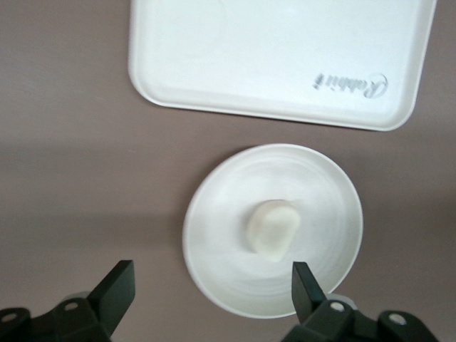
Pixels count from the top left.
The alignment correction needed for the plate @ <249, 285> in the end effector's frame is 0.032 m to the right and 0.077 m down.
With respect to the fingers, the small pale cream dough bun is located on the right.
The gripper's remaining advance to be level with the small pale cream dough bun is 0.129 m.
